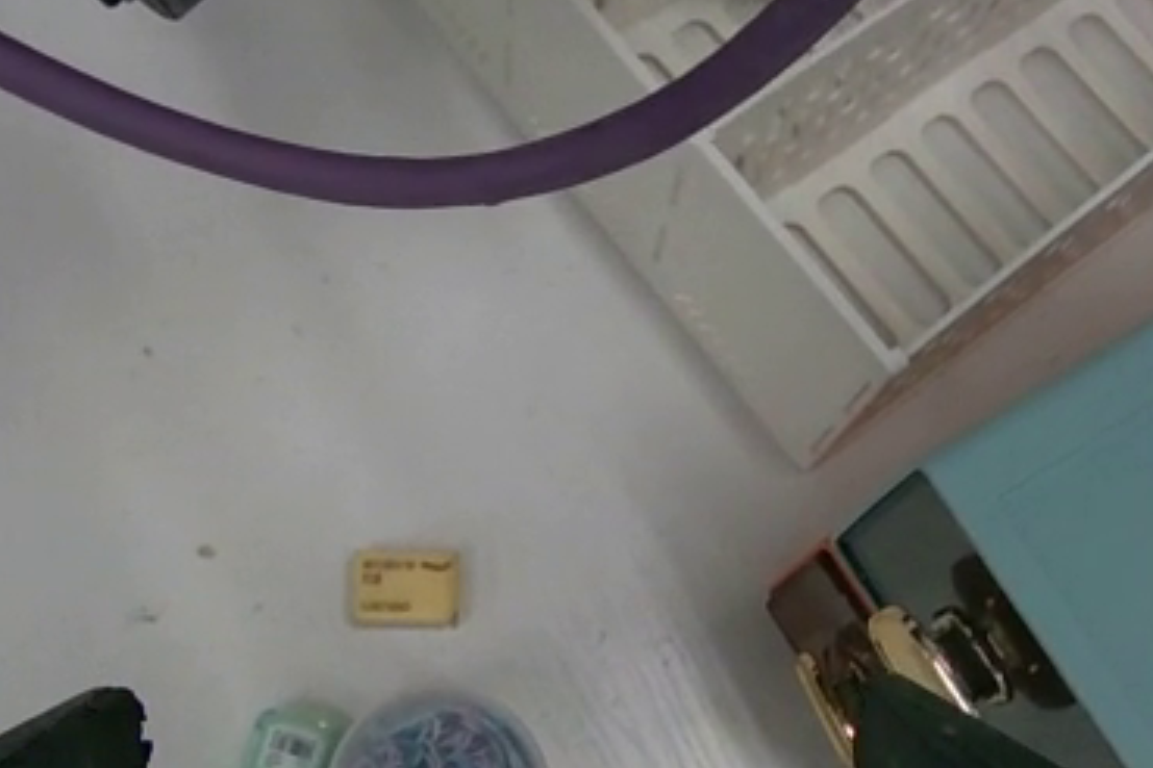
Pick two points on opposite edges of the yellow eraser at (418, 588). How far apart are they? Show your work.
Physical size: about 3.2 cm
Edges: (351, 588), (457, 588)
Size in the image = 457 - 351 = 106 px
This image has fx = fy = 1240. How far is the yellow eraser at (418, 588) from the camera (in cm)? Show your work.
Depth = focal length * physical size / size in the image = 1240 * 3.2 / 106 = 37.4 cm
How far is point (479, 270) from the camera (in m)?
0.411
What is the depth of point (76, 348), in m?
0.399
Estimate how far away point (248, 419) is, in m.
0.396
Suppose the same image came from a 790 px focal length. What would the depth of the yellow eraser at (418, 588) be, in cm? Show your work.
Depth = focal length * physical size / size in the image = 790 * 3.2 / 106 = 23.8 cm
